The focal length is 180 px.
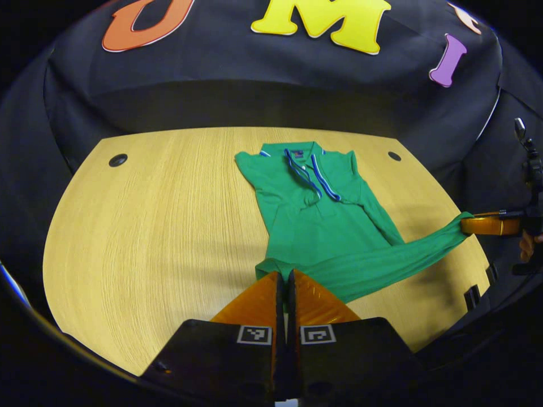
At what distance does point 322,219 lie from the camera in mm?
250

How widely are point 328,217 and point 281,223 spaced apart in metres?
0.07

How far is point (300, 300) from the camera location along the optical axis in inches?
3.43

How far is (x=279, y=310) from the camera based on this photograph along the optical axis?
0.08 meters

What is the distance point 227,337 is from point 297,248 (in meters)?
0.17

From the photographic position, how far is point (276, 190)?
0.29 metres

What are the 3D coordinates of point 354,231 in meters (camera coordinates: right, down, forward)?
(0.122, 0.047, 0.242)

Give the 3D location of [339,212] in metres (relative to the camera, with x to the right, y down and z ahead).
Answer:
(0.104, 0.015, 0.262)

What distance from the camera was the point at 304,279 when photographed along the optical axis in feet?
0.37

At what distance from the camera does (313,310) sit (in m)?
0.08

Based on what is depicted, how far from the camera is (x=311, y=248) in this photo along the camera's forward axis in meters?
0.22

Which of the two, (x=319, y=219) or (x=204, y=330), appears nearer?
(x=204, y=330)

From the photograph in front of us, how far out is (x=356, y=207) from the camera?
0.895ft

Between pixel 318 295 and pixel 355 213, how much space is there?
0.684ft

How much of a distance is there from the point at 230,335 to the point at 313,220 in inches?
8.38

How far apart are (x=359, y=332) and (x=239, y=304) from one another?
0.06 meters

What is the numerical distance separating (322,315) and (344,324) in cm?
1.6

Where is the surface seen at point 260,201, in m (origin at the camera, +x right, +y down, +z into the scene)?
(-0.017, -0.003, 0.279)

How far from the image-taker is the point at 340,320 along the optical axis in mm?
64
